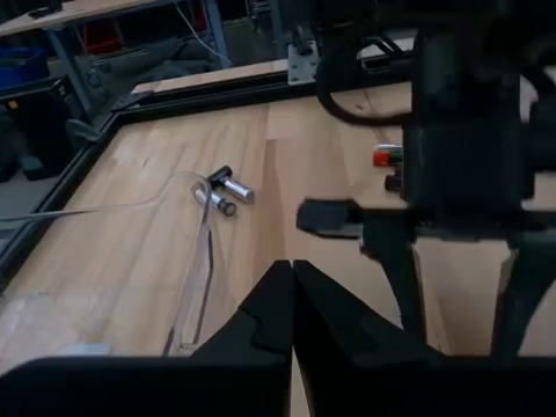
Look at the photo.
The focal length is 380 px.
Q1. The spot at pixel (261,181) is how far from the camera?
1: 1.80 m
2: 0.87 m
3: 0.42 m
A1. 3

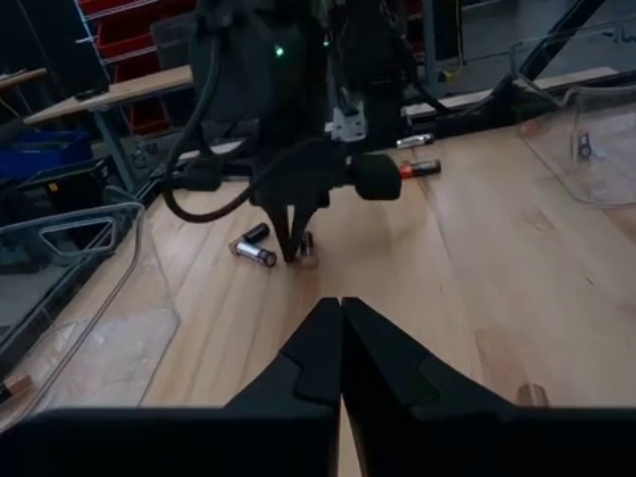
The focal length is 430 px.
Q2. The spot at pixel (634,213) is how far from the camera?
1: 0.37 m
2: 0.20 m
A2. 1

